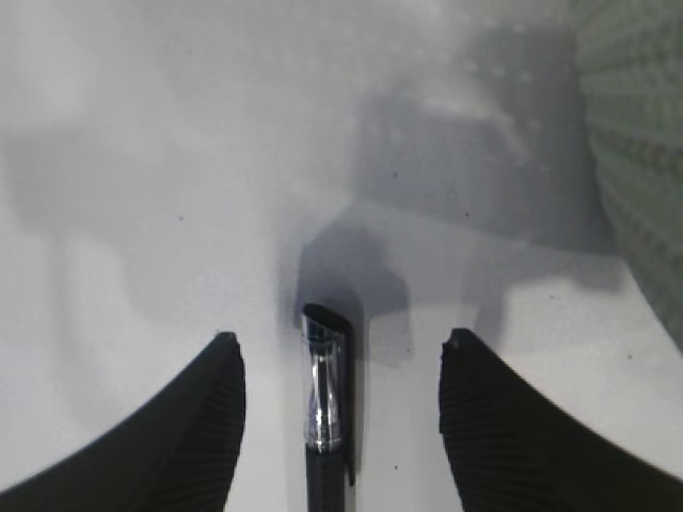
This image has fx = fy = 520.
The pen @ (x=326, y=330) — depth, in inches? 5.1 inches
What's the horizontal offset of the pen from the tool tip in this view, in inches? 0.1 inches to the left
